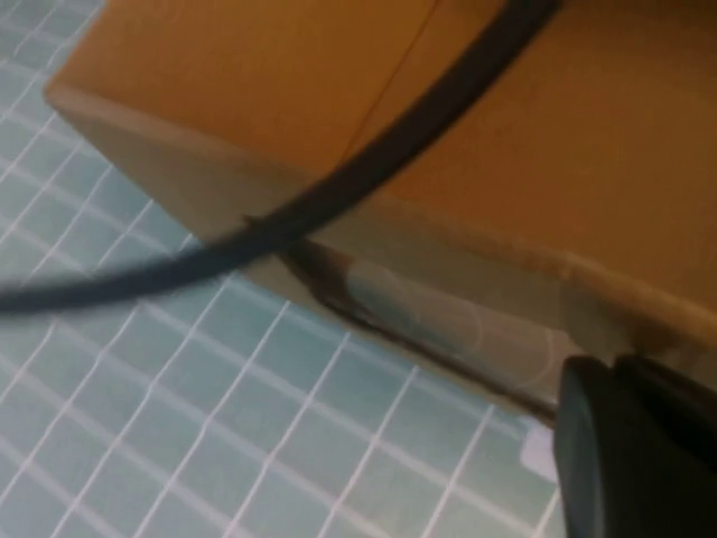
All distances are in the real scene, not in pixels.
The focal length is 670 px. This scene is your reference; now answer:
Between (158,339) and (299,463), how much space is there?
137 mm

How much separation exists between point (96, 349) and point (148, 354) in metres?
0.041

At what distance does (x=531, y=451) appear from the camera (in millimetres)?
364

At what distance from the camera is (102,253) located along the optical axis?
1.651ft

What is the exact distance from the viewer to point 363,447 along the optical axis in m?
0.388

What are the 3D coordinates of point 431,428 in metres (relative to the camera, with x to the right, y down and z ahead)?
(0.046, 0.086, 0.383)

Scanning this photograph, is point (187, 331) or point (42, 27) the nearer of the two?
point (187, 331)

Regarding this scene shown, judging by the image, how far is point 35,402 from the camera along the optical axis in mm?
460

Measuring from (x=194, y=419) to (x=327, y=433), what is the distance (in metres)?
0.088

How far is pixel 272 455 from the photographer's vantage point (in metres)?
0.400

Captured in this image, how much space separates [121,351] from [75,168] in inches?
6.99

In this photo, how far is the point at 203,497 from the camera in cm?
39.8

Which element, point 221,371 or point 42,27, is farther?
point 42,27

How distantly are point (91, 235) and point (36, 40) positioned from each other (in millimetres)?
253

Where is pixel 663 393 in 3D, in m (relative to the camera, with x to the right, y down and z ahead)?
(0.042, 0.016, 0.091)

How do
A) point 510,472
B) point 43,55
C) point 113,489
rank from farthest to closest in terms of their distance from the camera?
point 43,55 → point 113,489 → point 510,472

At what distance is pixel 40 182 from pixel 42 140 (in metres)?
0.045

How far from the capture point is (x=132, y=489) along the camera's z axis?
1.354 feet

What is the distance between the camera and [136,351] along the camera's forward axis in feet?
1.507

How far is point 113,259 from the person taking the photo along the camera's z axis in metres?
0.497

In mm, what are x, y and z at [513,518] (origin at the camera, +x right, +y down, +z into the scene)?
(84, 125, 351)

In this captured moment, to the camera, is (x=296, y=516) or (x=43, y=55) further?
(x=43, y=55)

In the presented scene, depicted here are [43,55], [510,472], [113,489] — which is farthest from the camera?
[43,55]
